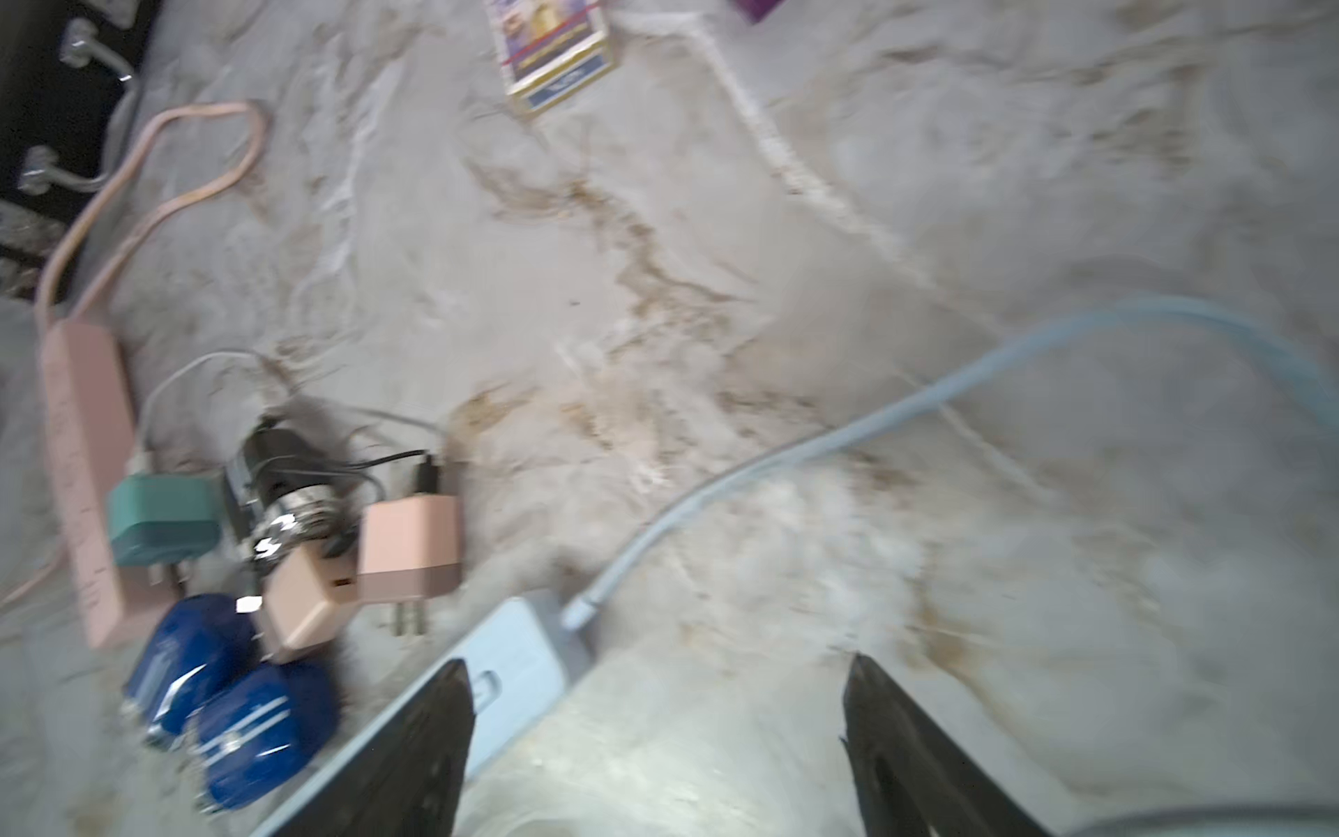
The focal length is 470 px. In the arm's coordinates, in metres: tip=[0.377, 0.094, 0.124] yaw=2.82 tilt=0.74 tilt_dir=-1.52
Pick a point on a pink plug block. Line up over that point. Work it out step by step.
Pink plug block: at (123, 617)
Going straight down, the gripper lands at: (742, 602)
Offset right in the image ≈ -0.365 m
Offset up in the image ≈ -0.024 m
Image right, in the arm's axes = (cos(yaw), sin(yaw)) = (cos(2.82), sin(2.82)) = (-0.949, 0.316)
Image up, in the arm's axes = (-sin(yaw), cos(yaw)) = (-0.316, -0.949)
Move = offset right * image right + offset up * image up = -0.365 * (-0.949, 0.316) + (-0.024) * (-0.316, -0.949) = (0.354, -0.093) m
Target = tip + move = (0.377, 0.094) + (0.354, -0.093) = (0.731, 0.001) m
Length of the move = sqrt(0.354^2 + (-0.093)^2) = 0.366 m
Lined up before moving (within 0.02 m)? 0.366 >= 0.02, so no
